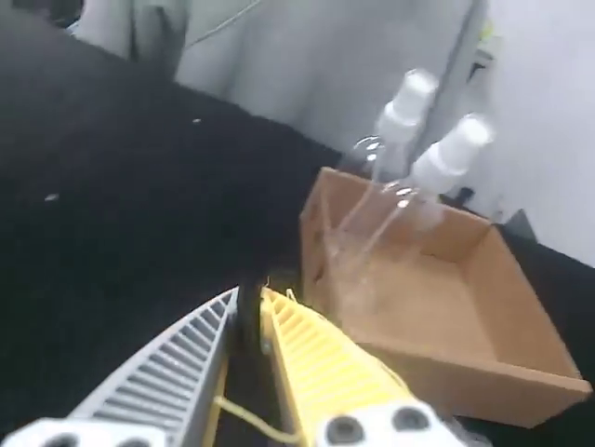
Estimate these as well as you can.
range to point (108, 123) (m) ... 0.339
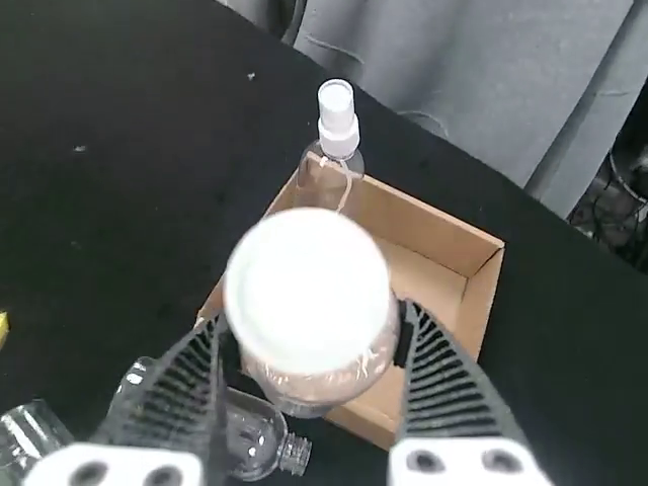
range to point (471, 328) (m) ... 0.297
